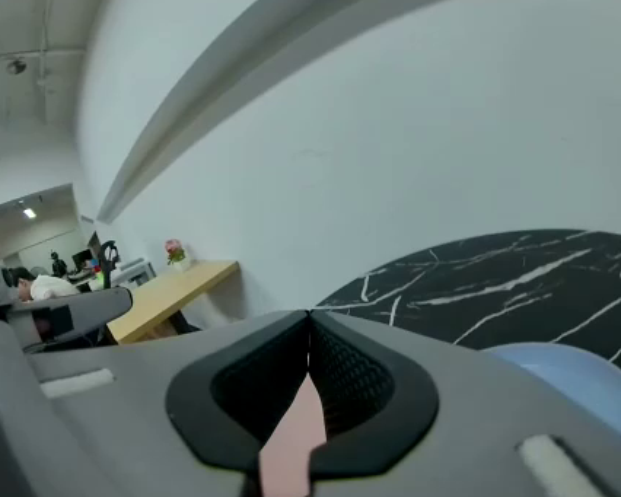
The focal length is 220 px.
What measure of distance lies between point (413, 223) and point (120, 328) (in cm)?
105.1

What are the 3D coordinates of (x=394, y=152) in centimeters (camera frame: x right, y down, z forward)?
(21.4, -23.7, 49.6)

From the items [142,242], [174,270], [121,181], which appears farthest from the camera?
[142,242]

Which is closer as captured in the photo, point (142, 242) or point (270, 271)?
point (270, 271)

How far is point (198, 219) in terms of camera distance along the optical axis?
1075 millimetres

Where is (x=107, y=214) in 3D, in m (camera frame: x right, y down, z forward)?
(-2.785, -0.332, 2.359)

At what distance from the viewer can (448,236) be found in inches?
20.57

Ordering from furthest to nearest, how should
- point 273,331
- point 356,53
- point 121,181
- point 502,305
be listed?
point 121,181
point 356,53
point 502,305
point 273,331

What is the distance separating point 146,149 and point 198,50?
0.85 metres

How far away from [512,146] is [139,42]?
1.45 metres

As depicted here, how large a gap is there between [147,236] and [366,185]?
6.191ft

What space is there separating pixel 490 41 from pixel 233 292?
1406 millimetres

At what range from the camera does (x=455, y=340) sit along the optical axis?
281mm

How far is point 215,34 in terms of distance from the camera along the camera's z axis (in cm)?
40.1

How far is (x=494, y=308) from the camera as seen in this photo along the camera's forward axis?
290 mm

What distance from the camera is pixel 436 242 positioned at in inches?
21.43

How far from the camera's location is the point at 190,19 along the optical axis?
0.41 metres

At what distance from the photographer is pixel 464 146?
409mm

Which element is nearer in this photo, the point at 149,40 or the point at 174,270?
the point at 149,40

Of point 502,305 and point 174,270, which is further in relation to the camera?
point 174,270

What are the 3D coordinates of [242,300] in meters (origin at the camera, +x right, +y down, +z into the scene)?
(-0.363, 0.290, 1.173)

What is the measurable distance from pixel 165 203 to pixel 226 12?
3.833ft

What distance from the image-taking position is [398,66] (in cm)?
38.9
